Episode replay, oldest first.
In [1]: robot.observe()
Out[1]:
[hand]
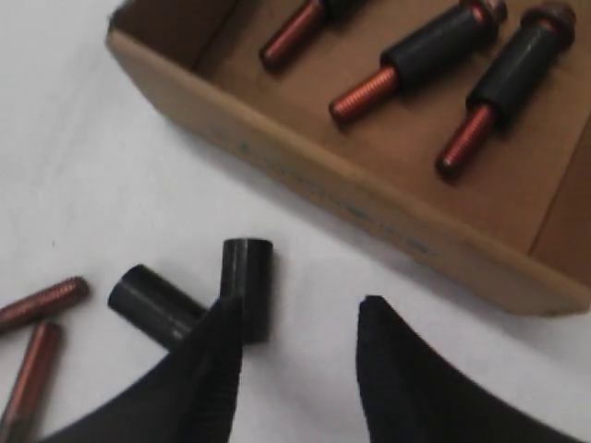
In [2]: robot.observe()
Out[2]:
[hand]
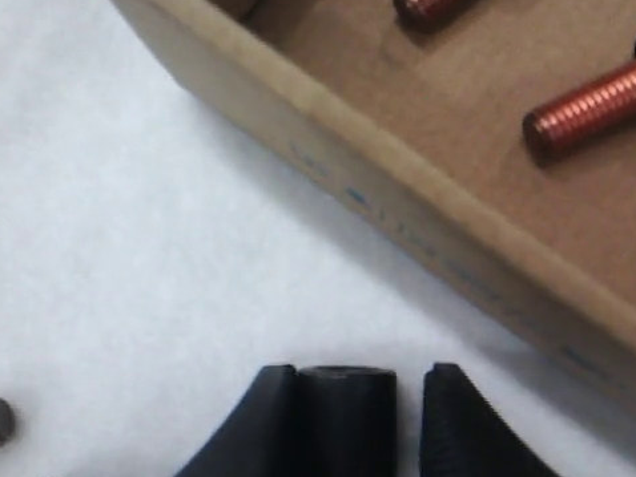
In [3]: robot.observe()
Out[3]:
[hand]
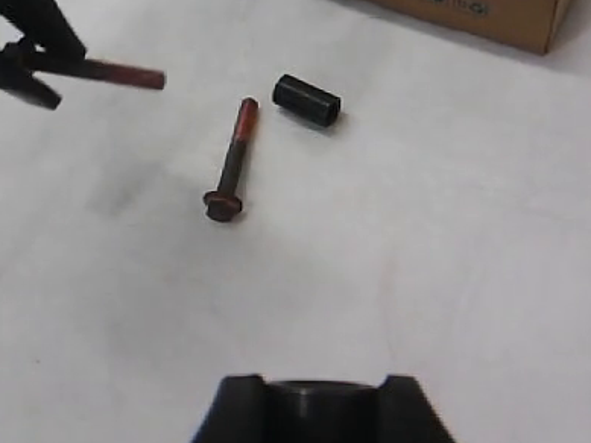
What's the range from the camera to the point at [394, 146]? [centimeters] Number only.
36.3
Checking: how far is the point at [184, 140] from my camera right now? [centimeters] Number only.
38.5
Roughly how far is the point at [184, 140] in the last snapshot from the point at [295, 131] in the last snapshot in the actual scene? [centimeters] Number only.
5.8
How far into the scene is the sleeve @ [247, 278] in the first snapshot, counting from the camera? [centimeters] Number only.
15.4
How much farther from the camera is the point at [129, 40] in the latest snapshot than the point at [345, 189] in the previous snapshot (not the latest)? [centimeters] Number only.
30.6
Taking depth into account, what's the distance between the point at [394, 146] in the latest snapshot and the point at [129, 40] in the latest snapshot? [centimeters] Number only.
16.6
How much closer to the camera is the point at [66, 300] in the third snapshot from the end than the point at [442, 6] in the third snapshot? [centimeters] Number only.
22.1
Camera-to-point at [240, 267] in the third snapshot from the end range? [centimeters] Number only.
15.5
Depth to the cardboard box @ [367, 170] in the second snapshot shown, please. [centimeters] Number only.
9.3
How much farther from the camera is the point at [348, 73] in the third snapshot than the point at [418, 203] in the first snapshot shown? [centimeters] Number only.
25.4
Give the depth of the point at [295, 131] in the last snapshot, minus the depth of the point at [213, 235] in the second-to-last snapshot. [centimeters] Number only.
25.0
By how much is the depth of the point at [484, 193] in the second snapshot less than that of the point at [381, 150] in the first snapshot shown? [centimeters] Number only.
5.8
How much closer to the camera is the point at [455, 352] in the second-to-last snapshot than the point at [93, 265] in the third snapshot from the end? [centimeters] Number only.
4.5
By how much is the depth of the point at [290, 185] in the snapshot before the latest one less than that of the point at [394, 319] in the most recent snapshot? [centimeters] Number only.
20.2
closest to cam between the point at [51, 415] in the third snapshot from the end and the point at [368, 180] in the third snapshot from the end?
point at [368, 180] in the third snapshot from the end
